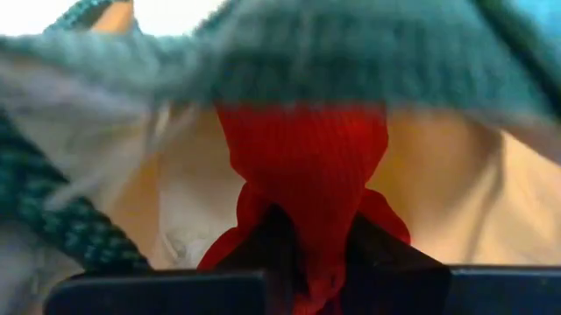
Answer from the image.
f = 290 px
closer to camera: the point at column 358, row 300 or the point at column 486, row 296?
=> point at column 486, row 296
Measure the straight-line distance from the point at column 507, row 301 to the point at column 358, row 300. Report lengths in inches. Just the number.
=> 1.5
What's the camera's distance to the point at column 407, row 250, in inches? Just the number.
=> 2.5
how about the point at column 507, row 301, is it farther than 2.2 inches from the camera
Yes or no?
=> No
